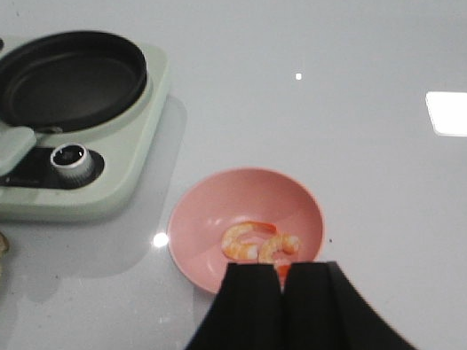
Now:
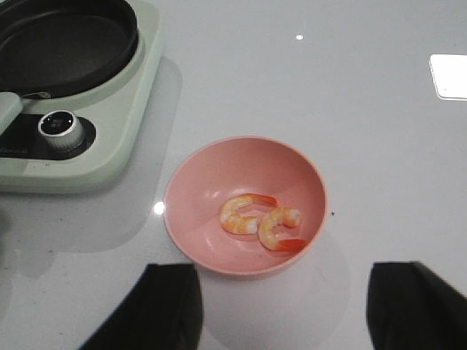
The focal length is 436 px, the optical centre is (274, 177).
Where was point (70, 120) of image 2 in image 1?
[81, 153]
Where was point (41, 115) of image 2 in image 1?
[53, 148]
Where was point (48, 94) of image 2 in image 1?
[60, 128]
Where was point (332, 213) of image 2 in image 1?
[330, 240]
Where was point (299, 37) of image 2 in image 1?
[299, 76]
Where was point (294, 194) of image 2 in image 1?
[292, 222]
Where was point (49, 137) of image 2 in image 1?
[60, 168]
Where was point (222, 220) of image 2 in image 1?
[223, 246]
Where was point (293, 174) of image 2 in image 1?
[291, 202]
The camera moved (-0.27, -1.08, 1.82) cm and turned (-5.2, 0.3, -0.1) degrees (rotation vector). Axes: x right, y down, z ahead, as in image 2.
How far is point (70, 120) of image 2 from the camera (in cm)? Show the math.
In image 1: (81, 153)
Lens distortion: small
Corrected for the turn = (81, 153) rotated by (5.2, -0.3, 0.1) degrees = (77, 113)
Shift in x = 77 - 70 = 7 px, too small to triangulate
Depth ≈ 37.7 cm
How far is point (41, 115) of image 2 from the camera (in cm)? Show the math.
In image 1: (53, 148)
Lens distortion: small
Corrected for the turn = (53, 148) rotated by (5.2, -0.3, 0.1) degrees = (48, 107)
Shift in y = 107 - 115 = -8 px, too small to triangulate
Depth ≈ 40.4 cm
